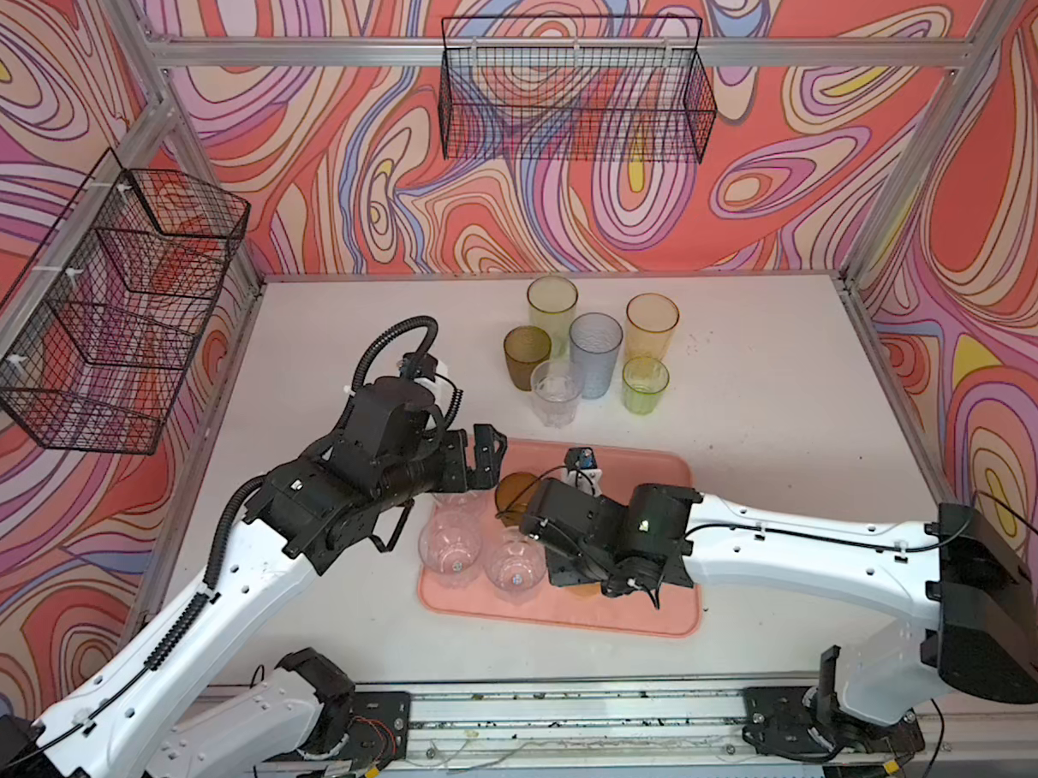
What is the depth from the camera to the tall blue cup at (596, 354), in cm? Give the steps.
Edges: (596, 309), (596, 400)
Physical span ~ 15.2 cm
Apparent span = 400 - 309 = 91 px
Focal length ~ 630 px
Depth = focal length * physical span / apparent span = 630 * 15.2 / 91 = 105.2 cm
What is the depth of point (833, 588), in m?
0.47
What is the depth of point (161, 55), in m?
0.89
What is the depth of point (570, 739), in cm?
74.6
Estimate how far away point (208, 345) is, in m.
1.11
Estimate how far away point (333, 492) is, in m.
0.50
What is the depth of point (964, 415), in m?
0.96
